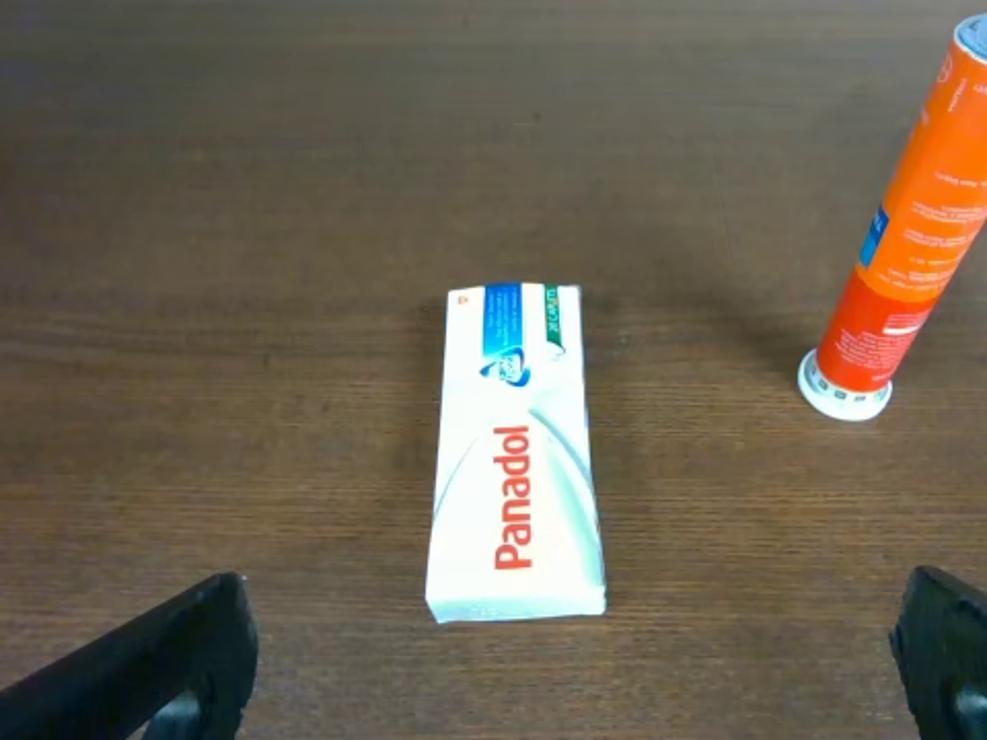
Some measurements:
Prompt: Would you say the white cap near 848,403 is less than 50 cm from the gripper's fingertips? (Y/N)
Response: Y

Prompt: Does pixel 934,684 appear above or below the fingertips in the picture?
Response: Below

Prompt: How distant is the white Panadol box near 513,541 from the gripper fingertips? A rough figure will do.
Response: About 10 cm

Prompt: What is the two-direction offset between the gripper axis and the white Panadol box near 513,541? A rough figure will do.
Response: Left: 2 cm, then down: 6 cm

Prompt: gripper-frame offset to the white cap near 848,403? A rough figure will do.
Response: Right: 10 cm, then down: 5 cm, then forward: 15 cm

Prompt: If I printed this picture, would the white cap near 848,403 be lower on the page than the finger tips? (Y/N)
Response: N

